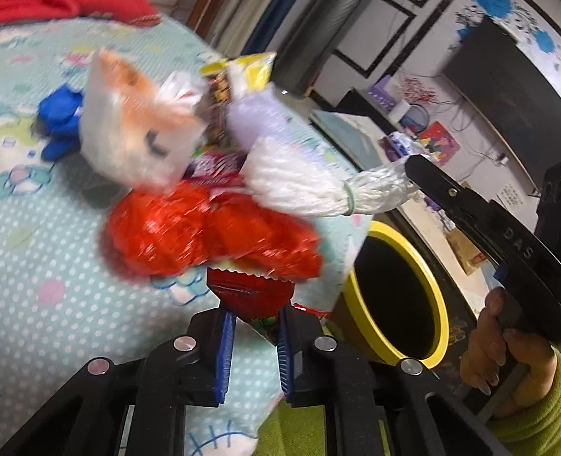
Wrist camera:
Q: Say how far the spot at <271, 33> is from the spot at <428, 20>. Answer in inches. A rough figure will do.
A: It comes to 54 in.
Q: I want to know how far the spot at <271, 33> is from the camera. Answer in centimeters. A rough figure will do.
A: Depth: 184 cm.
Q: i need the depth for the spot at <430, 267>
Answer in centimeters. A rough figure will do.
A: Close to 84 cm.
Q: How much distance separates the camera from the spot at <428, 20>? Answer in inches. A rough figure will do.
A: That's 65 in.
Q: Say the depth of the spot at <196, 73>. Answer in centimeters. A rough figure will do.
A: Around 36 cm.
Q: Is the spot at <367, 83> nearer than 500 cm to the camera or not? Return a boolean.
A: True
